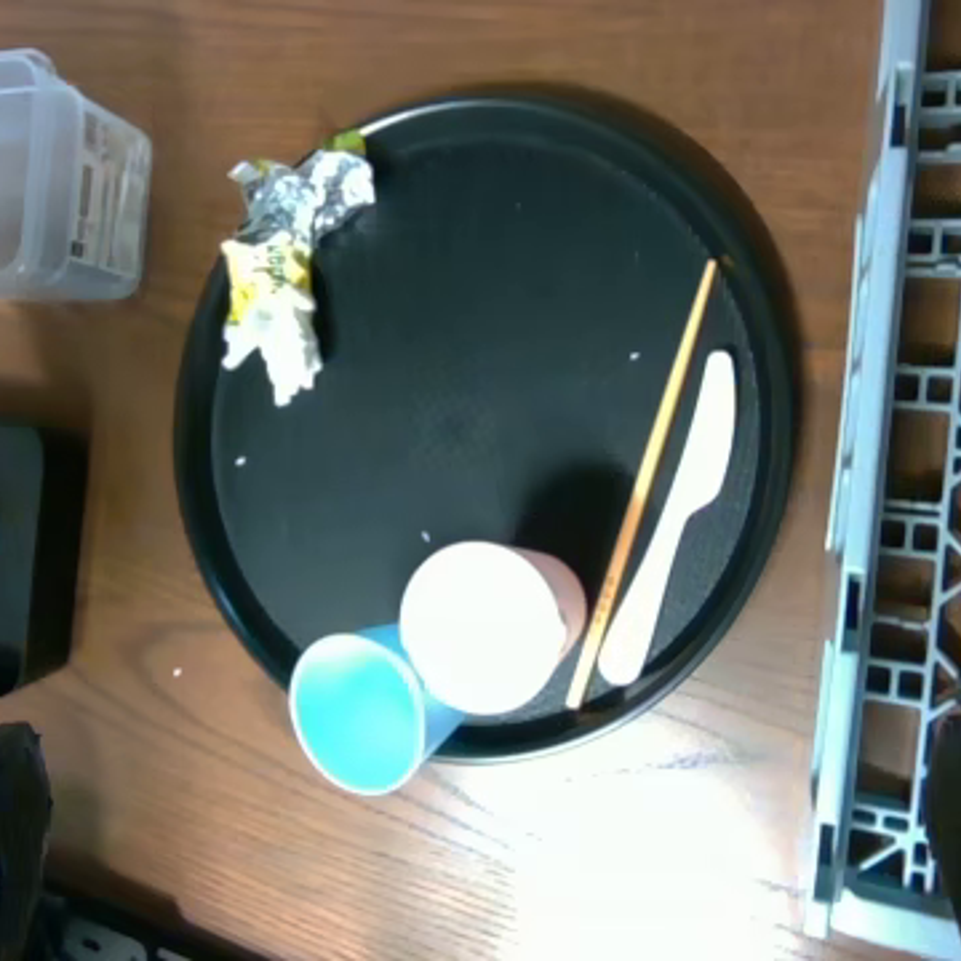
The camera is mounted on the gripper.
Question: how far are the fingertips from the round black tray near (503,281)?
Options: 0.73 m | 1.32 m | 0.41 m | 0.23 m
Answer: 0.41 m

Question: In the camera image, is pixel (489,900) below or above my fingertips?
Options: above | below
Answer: below

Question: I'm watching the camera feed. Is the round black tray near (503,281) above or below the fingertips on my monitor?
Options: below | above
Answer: above

